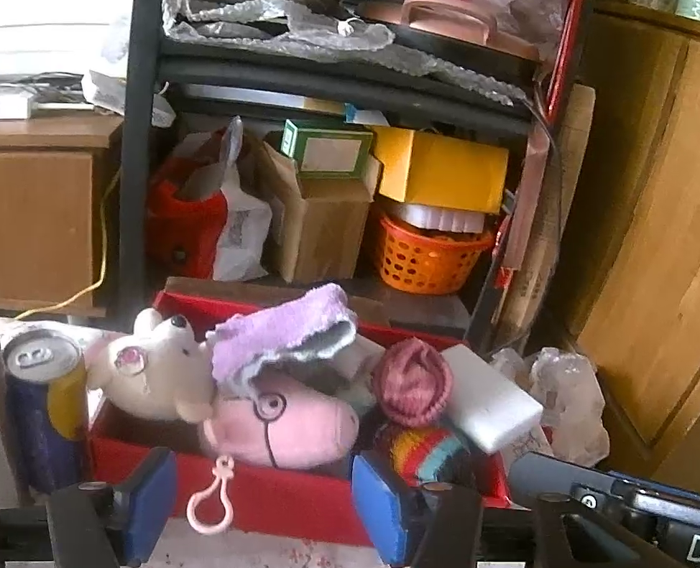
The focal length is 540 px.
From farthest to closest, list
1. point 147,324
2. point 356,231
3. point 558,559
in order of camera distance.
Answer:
point 356,231 → point 147,324 → point 558,559

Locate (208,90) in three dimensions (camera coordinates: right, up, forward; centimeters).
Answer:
(-25.8, 37.4, 95.7)

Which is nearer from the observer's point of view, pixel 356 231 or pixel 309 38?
pixel 309 38

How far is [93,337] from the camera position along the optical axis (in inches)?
18.38

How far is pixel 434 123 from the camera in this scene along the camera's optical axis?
788 mm

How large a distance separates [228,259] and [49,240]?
275 millimetres

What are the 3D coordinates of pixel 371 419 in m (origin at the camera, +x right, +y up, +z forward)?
(0.016, -0.092, 0.361)

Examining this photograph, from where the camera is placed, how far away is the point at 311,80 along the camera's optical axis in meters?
0.635

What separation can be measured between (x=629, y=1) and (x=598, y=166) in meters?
0.367

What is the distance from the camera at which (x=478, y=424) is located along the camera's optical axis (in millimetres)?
369

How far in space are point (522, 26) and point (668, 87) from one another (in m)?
0.304

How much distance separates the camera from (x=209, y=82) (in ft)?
2.005

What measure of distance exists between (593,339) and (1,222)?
98.8 cm

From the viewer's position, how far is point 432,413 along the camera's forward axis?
1.147 feet

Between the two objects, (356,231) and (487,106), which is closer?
(487,106)

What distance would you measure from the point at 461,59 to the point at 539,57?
0.129m

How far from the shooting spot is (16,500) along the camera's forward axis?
0.275 meters

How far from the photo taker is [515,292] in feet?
2.873

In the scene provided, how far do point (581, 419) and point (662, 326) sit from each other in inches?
8.59

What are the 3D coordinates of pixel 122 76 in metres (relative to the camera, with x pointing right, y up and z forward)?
(-0.320, 0.313, 0.698)

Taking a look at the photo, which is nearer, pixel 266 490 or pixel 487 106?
pixel 266 490

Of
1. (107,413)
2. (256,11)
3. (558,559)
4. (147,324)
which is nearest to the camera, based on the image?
(558,559)

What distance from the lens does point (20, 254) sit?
653 millimetres
